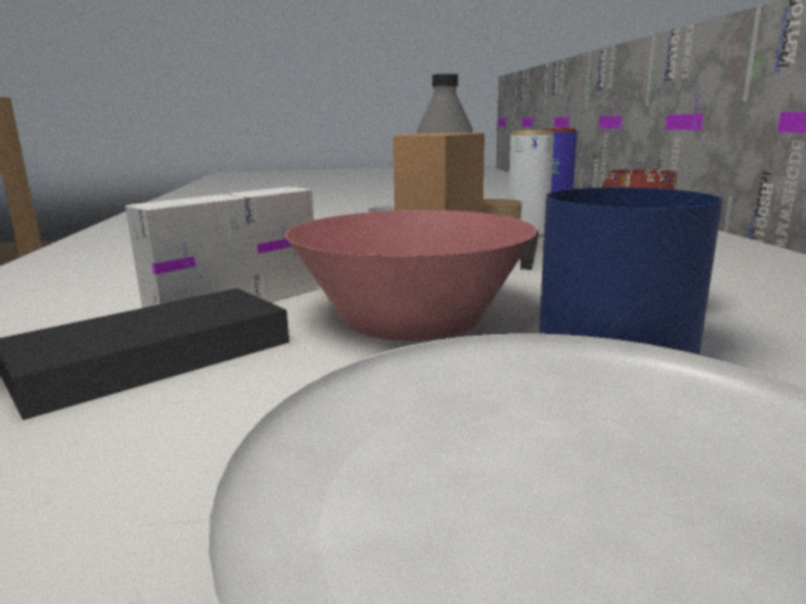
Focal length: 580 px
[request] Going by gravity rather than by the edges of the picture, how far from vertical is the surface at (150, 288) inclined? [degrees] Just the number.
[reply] 0
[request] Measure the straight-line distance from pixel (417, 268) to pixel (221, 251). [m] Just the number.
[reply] 0.184
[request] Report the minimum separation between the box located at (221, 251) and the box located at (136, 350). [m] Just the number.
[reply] 0.009
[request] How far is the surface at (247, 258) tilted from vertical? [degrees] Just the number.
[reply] 0
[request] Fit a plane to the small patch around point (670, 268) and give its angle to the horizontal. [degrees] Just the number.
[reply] 90
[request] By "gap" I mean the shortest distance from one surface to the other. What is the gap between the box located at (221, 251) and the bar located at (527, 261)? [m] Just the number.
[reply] 0.208
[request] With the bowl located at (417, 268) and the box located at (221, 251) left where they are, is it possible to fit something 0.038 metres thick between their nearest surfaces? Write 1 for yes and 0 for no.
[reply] 0
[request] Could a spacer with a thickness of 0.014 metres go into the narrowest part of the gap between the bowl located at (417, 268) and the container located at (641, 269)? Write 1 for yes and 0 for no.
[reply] 0
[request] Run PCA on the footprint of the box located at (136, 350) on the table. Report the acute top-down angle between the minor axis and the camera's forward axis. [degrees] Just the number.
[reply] 41
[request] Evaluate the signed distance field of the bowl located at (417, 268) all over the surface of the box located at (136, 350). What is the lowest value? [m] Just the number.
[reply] 0.030
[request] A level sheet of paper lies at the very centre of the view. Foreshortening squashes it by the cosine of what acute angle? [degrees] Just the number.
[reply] 73
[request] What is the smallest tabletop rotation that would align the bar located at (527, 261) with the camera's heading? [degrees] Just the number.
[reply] 15
